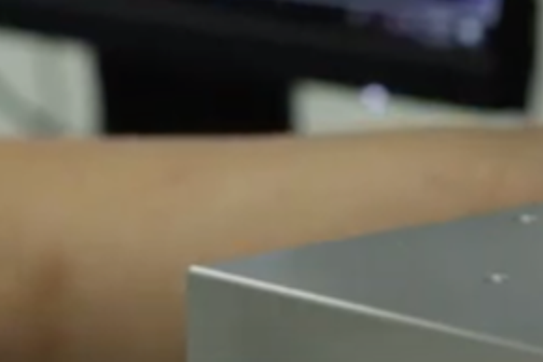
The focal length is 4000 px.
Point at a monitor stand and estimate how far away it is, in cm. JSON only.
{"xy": [187, 99], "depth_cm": 165.4}
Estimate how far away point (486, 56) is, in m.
1.475
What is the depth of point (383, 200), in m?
1.279
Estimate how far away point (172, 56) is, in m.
1.574
